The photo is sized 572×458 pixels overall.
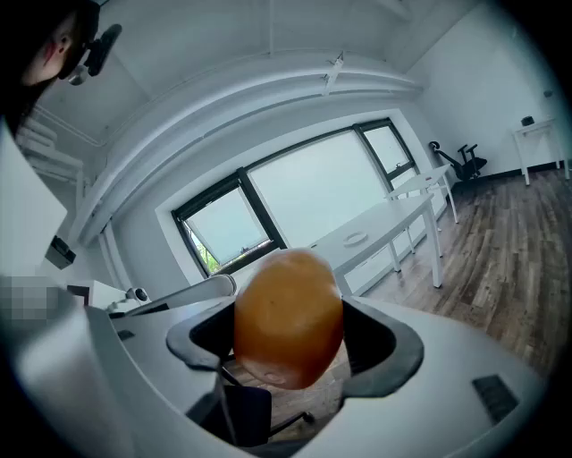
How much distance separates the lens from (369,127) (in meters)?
1.452

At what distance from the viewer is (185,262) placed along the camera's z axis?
1095mm

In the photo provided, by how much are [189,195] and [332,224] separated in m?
1.578

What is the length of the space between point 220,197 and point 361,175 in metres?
1.680

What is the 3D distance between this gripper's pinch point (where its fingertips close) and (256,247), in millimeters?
1309

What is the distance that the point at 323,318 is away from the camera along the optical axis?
7.1 centimetres

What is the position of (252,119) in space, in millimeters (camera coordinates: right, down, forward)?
(-312, -974, 1000)

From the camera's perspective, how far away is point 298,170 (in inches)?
56.52

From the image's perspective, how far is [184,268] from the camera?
1.038 meters

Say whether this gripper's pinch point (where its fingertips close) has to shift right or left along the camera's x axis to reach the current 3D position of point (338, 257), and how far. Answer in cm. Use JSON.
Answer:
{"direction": "right", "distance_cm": 25.8}

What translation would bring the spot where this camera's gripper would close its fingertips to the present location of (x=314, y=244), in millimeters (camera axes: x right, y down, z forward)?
(221, 79, 955)

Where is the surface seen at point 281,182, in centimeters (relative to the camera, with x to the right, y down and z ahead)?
(-5.8, -49.0, 141.9)

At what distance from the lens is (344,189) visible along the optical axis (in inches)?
58.86

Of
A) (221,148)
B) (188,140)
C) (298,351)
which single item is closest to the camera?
(298,351)

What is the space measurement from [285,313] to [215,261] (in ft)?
5.221

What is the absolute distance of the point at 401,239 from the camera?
1.309m

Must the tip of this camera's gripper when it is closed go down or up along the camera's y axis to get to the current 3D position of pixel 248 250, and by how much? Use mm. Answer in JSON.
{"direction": "down", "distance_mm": 185}

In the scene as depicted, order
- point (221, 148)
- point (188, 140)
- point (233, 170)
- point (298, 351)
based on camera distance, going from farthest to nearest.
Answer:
point (233, 170), point (221, 148), point (188, 140), point (298, 351)

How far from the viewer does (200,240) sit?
1375 mm

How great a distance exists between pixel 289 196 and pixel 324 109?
102.6cm

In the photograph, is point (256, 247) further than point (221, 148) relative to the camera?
Yes

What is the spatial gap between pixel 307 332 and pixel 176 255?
1.413 metres

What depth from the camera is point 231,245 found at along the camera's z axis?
142.9cm

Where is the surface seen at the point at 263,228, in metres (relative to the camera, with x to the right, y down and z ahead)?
(-0.260, 0.004, 1.437)

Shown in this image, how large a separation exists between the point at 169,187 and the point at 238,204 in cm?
70.9

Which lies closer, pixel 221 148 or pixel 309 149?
pixel 221 148
